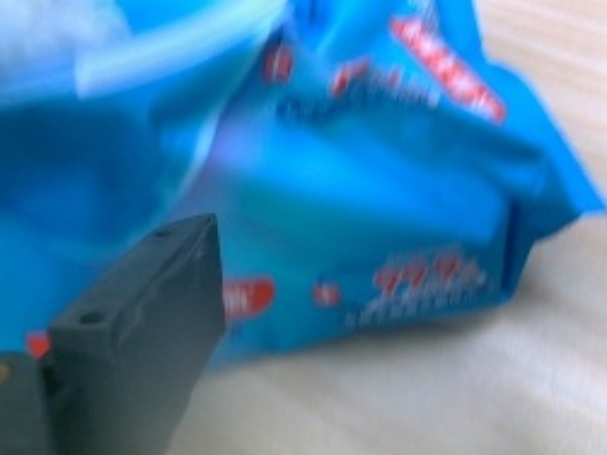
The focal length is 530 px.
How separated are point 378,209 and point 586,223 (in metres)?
0.085

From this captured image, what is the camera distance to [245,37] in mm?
104

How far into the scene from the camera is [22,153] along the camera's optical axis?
111 millimetres

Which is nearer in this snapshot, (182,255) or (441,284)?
(182,255)

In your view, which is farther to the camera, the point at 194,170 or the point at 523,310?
the point at 523,310

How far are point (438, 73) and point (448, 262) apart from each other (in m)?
0.048

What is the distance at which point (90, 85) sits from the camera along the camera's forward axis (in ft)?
0.329

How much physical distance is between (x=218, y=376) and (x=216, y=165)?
7.2 cm

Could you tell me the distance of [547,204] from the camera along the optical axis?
0.377 feet

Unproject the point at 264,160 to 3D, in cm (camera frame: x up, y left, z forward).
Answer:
(1.4, 0.8, 11.2)

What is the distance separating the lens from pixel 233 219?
0.391 feet

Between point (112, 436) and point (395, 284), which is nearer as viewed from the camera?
point (112, 436)

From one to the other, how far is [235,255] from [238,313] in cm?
2.0

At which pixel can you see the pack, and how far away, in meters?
(228, 185), 0.113 meters

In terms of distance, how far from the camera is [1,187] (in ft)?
0.380

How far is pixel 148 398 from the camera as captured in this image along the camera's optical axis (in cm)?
7.2

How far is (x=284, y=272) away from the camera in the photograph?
0.127 meters

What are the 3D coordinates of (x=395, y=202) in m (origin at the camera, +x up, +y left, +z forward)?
(0.006, -0.021, 0.116)
